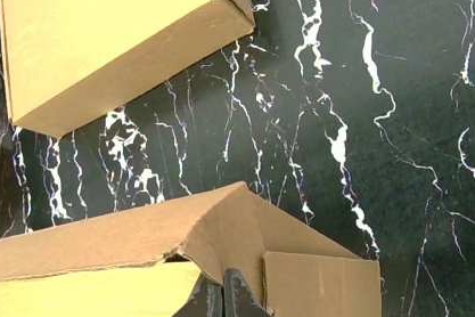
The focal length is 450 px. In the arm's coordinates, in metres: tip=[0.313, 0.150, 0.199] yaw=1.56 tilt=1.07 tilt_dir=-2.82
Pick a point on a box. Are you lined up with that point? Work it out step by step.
Box: pixel (104, 19)
Going straight down, the gripper lands at: (370, 274)
Error right in the image ≈ -0.207 m
Error up in the image ≈ 0.225 m
Image right, in the arm's axes = (cos(yaw), sin(yaw)) = (cos(1.56), sin(1.56)) = (0.011, 1.000)
Image up, in the arm's axes = (-sin(yaw), cos(yaw)) = (-1.000, 0.011)
Move = error right × image right + error up × image up = -0.207 × (0.011, 1.000) + 0.225 × (-1.000, 0.011) = (-0.227, -0.205) m
New position = tip + move = (0.313, 0.150) + (-0.227, -0.205) = (0.086, -0.055) m
Distance to move = √((-0.227)² + (-0.205)²) = 0.306 m
Lined up (within 0.02 m)? 0.306 ≥ 0.02, so no
